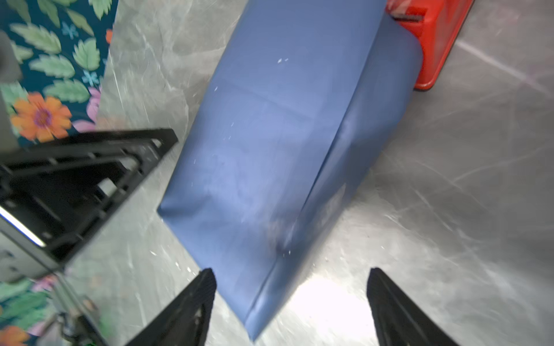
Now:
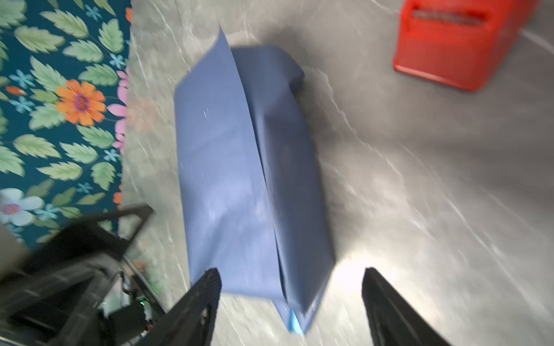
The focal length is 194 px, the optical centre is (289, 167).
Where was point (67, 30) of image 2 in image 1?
[36, 44]
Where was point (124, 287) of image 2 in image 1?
[64, 332]
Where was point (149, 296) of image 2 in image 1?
[96, 341]
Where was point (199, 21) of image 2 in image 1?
[180, 40]
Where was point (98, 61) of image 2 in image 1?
[68, 76]
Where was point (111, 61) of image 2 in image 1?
[83, 78]
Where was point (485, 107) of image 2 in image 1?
[442, 106]
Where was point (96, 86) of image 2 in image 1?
[62, 101]
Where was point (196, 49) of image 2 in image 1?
[175, 65]
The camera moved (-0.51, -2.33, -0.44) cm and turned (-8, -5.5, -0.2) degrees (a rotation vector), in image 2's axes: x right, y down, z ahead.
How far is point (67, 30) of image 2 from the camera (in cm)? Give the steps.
Same point in image 1: (36, 44)
Lens distortion: small, but non-square pixels can throw off triangulation
Depth ≈ 46.8 cm
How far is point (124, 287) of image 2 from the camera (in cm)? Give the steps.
Same point in image 1: (64, 332)
Lens distortion: small, but non-square pixels can throw off triangulation
Depth ≈ 49.6 cm
